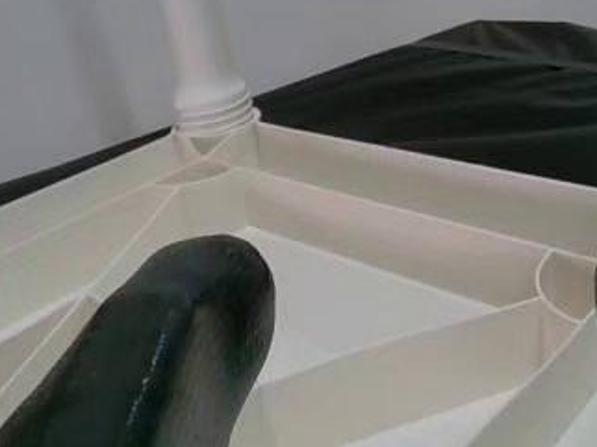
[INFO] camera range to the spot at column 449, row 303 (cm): 30.8
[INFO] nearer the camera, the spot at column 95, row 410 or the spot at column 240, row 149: spot at column 95, row 410
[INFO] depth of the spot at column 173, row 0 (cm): 44.0
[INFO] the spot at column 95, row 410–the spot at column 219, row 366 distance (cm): 2.1
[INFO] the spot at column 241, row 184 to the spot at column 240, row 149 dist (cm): 2.9
